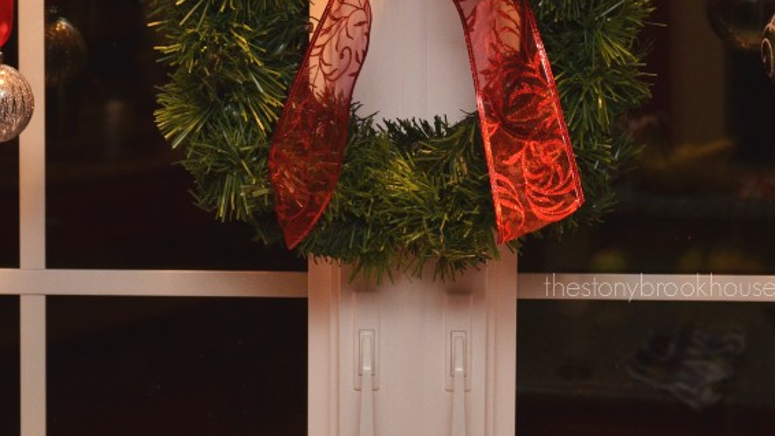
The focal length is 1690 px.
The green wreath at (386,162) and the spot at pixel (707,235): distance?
roughly 0.30 meters

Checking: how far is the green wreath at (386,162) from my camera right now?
The depth is 1.30 meters.

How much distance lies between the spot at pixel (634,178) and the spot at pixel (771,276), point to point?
Approximately 0.14 meters.

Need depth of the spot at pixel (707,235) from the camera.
I'd estimate 1.42 meters.

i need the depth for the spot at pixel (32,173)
The depth is 1.41 meters.

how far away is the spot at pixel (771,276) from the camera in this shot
That's 1.41 meters.

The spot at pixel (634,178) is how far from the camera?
Its depth is about 1.41 meters.

